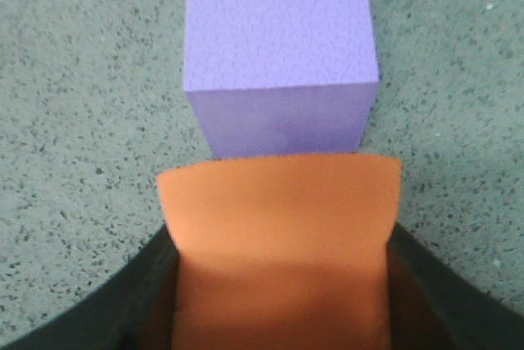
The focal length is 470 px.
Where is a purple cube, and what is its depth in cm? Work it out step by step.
Location: (281, 73)
Edge pixels: (184, 50), (373, 41)
Size in pixels = √((373 - 184)² + (50 - 41)²) = 189 px
Real size ≈ 5.9 cm
Depth = focal length · real size / size in pixels = 470 · 5.9 / 189 = 14.7 cm
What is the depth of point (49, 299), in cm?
17.7
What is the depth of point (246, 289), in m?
0.098
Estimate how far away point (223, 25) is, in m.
0.151
